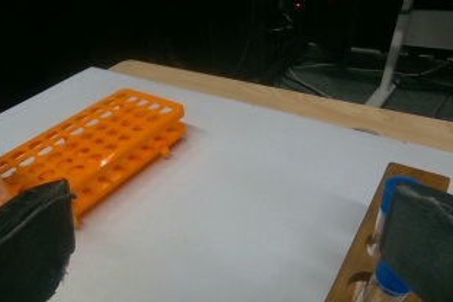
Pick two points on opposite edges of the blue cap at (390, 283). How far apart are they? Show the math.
True span ≈ 1.3 cm
Edge pixels: (377, 269), (400, 294)
Apparent span = √((400 - 377)² + (294 - 269)²) = 34 px
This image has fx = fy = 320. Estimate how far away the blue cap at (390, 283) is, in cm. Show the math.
Depth = focal length × true span / apparent span = 320 × 1.3 / 34 = 12.2 cm
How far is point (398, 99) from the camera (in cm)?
152.1
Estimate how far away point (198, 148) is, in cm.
40.3
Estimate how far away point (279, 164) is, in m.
0.358
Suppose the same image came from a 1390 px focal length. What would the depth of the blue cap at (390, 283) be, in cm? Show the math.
Depth = focal length × true span / apparent span = 1390 × 1.3 / 34 = 53.1 cm
